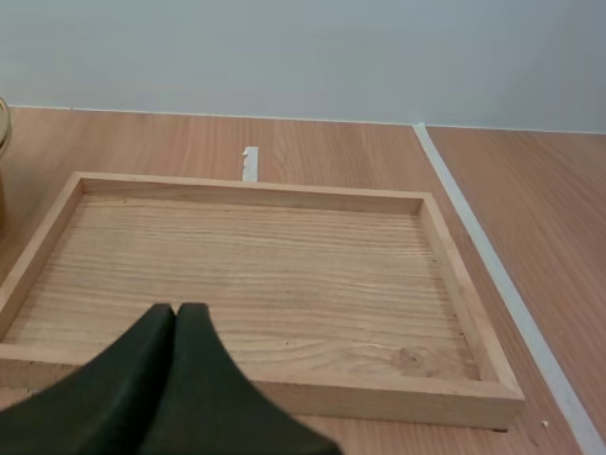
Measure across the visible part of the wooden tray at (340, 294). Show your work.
Real size ≈ 26.0 cm
Edge pixels: (8, 277), (485, 312)
Size in pixels = sqrt((485 - 8)^2 + (312 - 277)^2) = 478 px
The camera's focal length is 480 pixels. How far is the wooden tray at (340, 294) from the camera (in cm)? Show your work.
Distance = focal length * real size / size in pixels = 480 * 26.0 / 478 = 26.1 cm
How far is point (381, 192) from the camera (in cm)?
33.9
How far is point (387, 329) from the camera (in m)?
0.260
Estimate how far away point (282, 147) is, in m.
0.437
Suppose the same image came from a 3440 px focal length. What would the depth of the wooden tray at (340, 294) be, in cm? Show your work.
Distance = focal length * real size / size in pixels = 3440 * 26.0 / 478 = 187.1 cm
